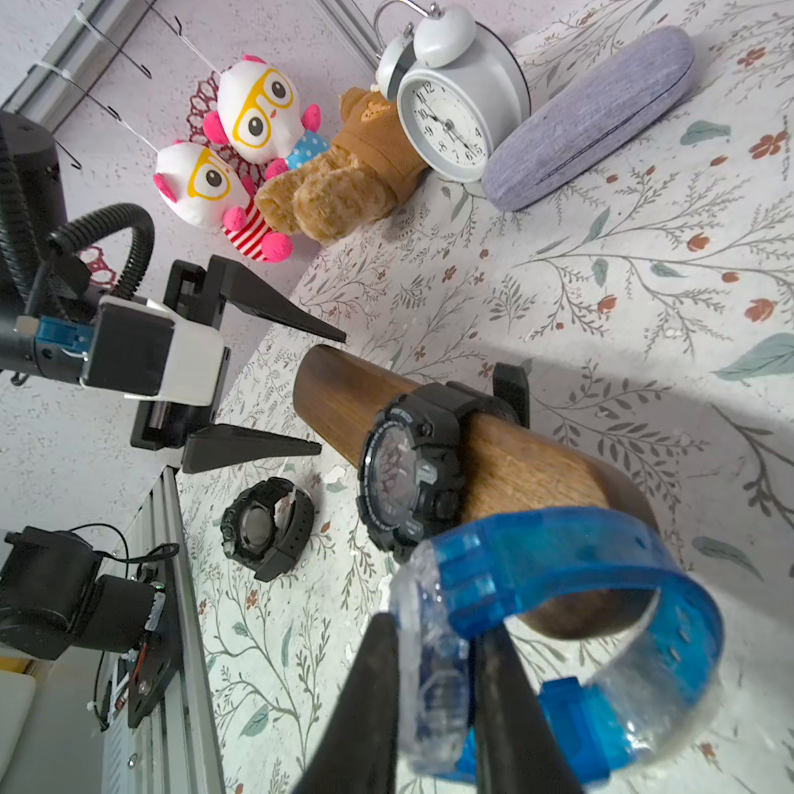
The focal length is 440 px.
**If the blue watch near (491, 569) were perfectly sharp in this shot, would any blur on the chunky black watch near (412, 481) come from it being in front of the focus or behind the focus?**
behind the focus

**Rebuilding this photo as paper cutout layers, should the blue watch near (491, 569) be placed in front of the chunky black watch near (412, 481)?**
yes

